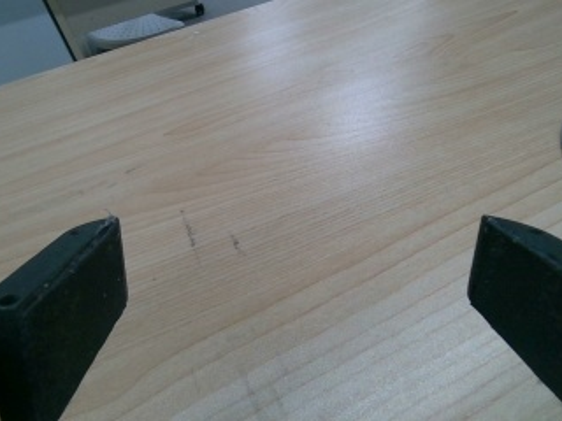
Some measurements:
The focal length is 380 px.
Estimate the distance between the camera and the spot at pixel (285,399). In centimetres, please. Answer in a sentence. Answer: From where the picture was taken, the spot at pixel (285,399) is about 14.9 cm away.
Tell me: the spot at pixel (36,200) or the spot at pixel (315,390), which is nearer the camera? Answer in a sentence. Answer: Comparing how far the spot at pixel (36,200) and the spot at pixel (315,390) are from the camera, the nearer is the spot at pixel (315,390).
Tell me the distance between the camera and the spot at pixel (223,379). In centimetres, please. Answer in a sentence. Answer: The camera depth at the spot at pixel (223,379) is 15.6 cm.
